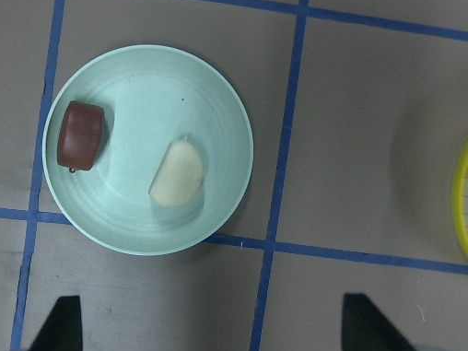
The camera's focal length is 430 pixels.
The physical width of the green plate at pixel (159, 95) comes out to 200 millimetres.
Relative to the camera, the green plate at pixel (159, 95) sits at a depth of 426 millimetres.
